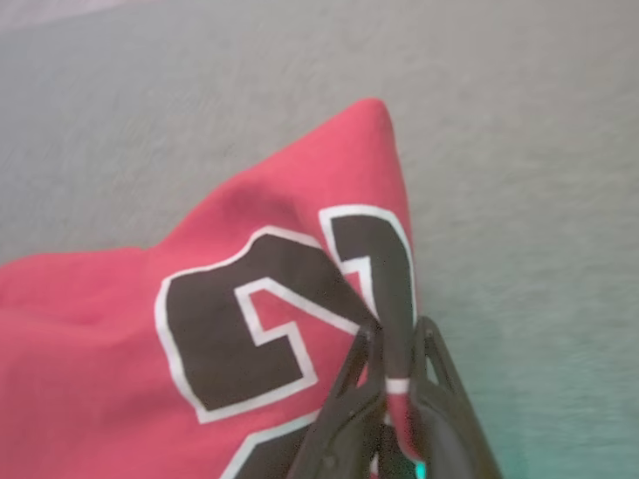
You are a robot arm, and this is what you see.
Estimate the camera's range to the spot at pixel 228,141.
(a) 232 millimetres
(b) 976 millimetres
(c) 476 millimetres
(a) 232 millimetres

From the camera's point of view, which is nearer: the spot at pixel 351,0 or the spot at pixel 549,272?
(a) the spot at pixel 351,0
(b) the spot at pixel 549,272
(b) the spot at pixel 549,272

70 millimetres — is the spot at pixel 570,320 closer than that to the camera?
(a) No
(b) Yes
(a) No

